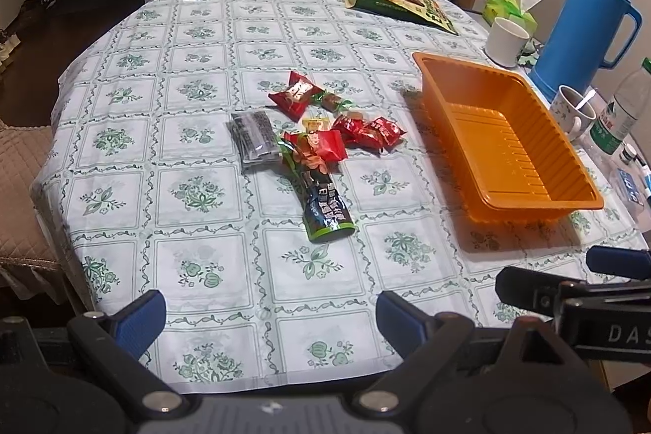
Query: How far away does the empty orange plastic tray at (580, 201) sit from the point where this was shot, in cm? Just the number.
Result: 31.6
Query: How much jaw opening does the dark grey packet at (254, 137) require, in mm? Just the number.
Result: 43
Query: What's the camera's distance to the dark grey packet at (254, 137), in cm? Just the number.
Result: 39.0
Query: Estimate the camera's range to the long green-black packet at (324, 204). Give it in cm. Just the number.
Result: 35.2
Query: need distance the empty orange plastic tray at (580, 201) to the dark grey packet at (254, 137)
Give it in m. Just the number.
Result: 0.388
